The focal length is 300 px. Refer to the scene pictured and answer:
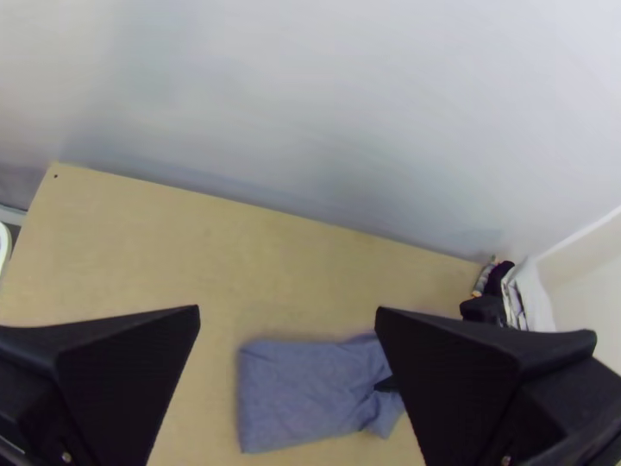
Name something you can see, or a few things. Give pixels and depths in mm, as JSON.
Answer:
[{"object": "t-shirt", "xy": [307, 392], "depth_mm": 390}]

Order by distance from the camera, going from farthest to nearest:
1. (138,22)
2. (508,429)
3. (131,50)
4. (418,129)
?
(418,129) → (131,50) → (138,22) → (508,429)

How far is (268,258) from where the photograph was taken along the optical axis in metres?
0.467

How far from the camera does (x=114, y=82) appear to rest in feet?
1.093

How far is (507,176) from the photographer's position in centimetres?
55.5

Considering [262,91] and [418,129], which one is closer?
[262,91]

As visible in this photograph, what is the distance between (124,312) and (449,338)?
0.396 m

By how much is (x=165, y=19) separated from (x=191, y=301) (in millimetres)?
383

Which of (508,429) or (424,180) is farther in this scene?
(424,180)

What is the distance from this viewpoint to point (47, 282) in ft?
0.950

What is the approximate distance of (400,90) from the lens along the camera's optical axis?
39.3 cm

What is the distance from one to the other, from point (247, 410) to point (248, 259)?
0.226m

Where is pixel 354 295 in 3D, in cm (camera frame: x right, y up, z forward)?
(7.8, -10.8, 50.6)

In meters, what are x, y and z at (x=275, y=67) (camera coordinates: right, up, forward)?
(-0.044, 0.227, 0.361)

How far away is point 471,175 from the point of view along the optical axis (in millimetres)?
557

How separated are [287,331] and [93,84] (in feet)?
1.609

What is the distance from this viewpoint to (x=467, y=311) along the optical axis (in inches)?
16.01

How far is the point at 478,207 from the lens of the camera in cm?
66.3
